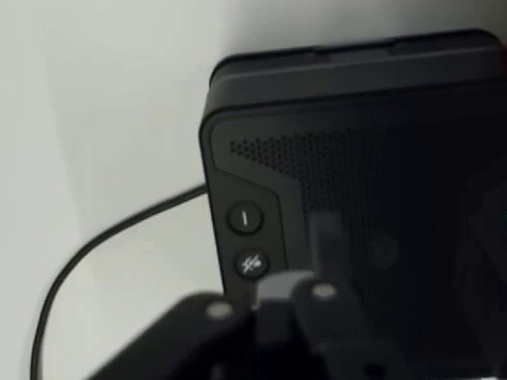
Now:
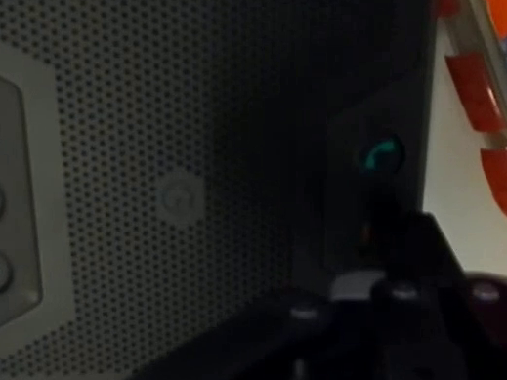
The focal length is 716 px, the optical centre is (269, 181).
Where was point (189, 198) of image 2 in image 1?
[388, 251]
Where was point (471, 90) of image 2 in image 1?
out of view
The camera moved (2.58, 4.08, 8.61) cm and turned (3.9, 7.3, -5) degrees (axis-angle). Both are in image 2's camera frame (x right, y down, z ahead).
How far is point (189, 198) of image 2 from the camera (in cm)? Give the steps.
Match in image 1: (388, 251)
Lens distortion: small
Corrected for the turn = (388, 251) rotated by (-3.9, -7.3, 5) degrees = (288, 306)
Disparity in y = 306 - 198 = 108 px
Pixels from centre = 306 - 181 = 125 px
Depth = (focal length · move down - pixels from centre · move ahead) / disparity = (716 · 4.08 - 125 · 8.61) / 108 = (2921.28 - 1076.25) / 108 = 1845.03 / 108 = 17.1 cm
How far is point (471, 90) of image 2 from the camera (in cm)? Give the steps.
Match in image 1: out of view, so can't triangulate
Estimated depth ≈ 21.0 cm
